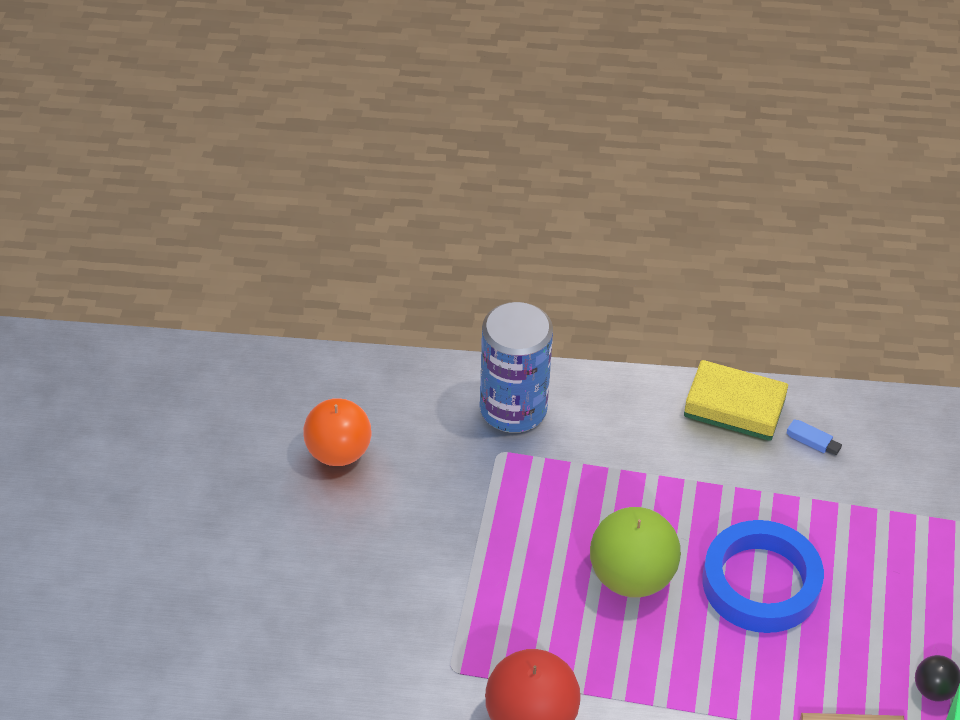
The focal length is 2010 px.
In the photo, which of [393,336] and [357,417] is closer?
[357,417]

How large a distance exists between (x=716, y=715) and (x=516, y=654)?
18.7 centimetres

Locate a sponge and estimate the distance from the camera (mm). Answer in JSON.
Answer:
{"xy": [735, 400], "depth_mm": 1933}

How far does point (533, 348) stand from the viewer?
6.053 ft

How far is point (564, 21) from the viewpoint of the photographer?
3.619m

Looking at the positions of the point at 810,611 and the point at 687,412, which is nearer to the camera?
the point at 810,611

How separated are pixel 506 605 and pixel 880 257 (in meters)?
1.622

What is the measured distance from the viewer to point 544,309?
10.370 feet

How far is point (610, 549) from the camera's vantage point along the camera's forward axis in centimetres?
176.7

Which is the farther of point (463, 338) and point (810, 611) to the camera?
point (463, 338)

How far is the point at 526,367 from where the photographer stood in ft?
6.094

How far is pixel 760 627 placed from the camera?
178.4cm

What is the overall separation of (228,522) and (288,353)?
8.35 inches

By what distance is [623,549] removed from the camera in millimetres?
1762

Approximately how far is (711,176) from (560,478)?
5.109 ft

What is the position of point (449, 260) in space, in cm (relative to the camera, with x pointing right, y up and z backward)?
(-4.9, 16.0, -322.6)

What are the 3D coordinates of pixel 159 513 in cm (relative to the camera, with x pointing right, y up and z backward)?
(-29.8, -14.2, -186.3)

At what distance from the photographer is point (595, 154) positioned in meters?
3.394
